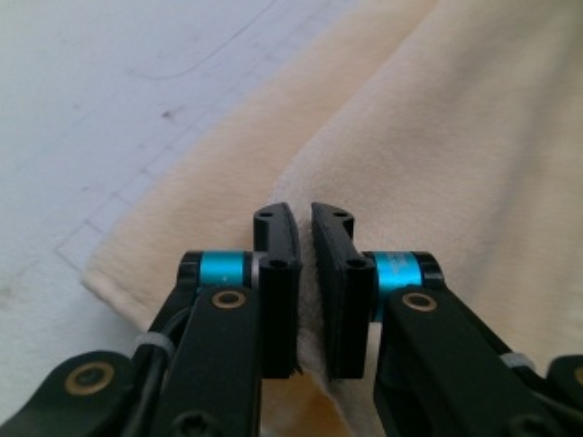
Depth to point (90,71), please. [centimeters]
About 24.7cm from the camera.

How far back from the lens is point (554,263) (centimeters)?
It's 18.8cm away.

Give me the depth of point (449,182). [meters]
About 0.183m.

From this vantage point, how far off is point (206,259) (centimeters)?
The camera is 8.7cm from point (206,259).

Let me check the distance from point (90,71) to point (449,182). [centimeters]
Somewhere around 22.6cm.

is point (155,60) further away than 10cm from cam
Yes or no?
Yes.

